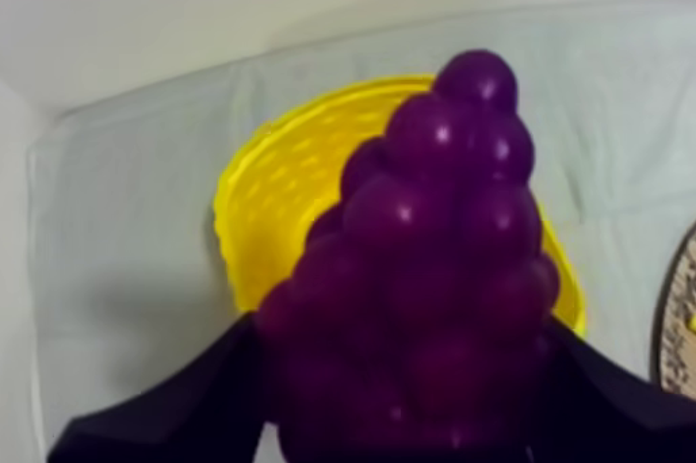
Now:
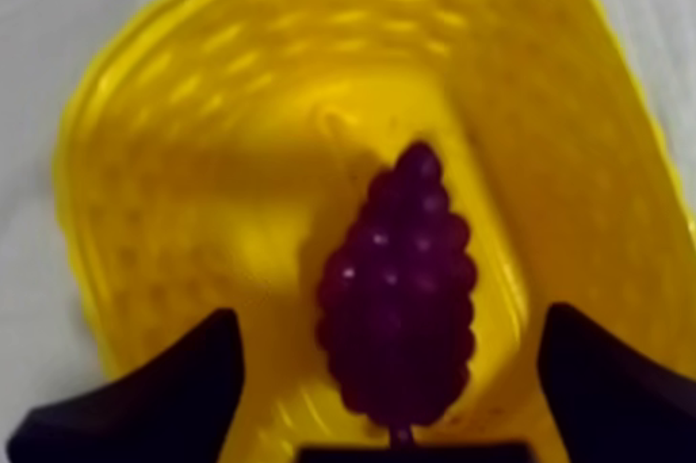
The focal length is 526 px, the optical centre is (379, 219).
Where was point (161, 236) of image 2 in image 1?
[262, 257]
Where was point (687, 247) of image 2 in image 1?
[548, 240]
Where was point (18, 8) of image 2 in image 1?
[139, 115]
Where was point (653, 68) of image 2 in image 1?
[569, 156]
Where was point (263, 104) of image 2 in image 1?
[319, 188]
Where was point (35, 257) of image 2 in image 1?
[154, 285]
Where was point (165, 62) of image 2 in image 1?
[271, 157]
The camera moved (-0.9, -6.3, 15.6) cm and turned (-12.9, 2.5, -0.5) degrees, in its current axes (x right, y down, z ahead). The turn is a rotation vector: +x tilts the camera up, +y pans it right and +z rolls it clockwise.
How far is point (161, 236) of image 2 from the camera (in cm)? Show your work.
Match in image 1: (262, 257)
Lens distortion: too large to triangulate
Depth by eye: about 20.4 cm
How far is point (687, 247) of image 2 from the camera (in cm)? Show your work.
Match in image 1: (548, 240)
Lens distortion: too large to triangulate
Depth by eye: about 14.4 cm
